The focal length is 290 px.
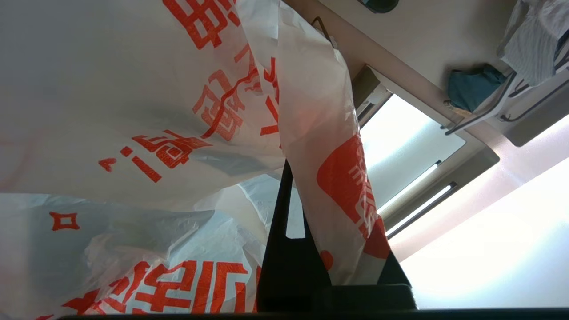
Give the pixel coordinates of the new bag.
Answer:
(134,111)

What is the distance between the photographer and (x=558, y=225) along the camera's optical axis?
4.025 ft

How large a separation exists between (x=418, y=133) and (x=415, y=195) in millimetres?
415

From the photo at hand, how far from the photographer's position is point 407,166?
4.657 feet

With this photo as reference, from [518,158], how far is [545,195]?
226 millimetres

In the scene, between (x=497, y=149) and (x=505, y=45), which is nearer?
(x=505, y=45)

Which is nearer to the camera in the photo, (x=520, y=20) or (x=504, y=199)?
(x=520, y=20)

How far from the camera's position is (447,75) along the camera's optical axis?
3.441 ft

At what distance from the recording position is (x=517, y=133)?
3.673ft

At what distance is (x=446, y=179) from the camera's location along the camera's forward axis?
4.570 feet

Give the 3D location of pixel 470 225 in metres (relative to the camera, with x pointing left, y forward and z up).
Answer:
(-0.953, 1.465, -0.318)

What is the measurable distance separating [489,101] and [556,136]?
0.33m

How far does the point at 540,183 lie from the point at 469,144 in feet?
1.20

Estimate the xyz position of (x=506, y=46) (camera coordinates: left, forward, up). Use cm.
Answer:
(-67.8, 86.9, 35.9)

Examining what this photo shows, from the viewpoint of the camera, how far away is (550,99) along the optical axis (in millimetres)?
1026

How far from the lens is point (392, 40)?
102.0 cm

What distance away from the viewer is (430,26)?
0.96 meters

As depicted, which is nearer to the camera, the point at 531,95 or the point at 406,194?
the point at 531,95
